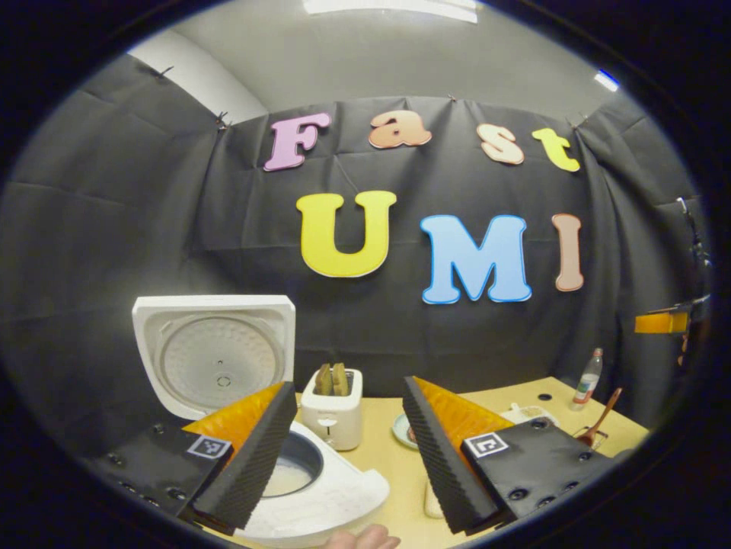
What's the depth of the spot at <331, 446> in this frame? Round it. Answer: 44 centimeters
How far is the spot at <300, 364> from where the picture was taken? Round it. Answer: 79 centimeters
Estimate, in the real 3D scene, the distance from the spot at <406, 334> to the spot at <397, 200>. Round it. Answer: 52 centimeters
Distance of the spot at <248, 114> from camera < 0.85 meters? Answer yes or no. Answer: no
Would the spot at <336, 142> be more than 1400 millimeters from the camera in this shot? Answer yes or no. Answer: no
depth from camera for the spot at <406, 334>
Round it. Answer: 76 centimeters
